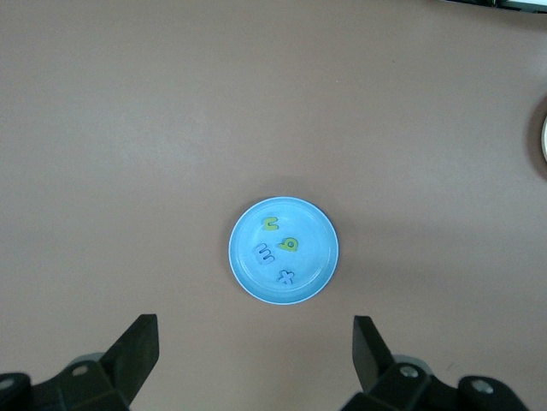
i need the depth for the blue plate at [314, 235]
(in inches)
24.6 in
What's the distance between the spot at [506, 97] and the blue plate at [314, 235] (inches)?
17.6 in
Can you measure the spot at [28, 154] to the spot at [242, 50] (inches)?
17.0 in
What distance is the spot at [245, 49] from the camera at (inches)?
23.4 in
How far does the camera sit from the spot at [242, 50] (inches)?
23.4 in
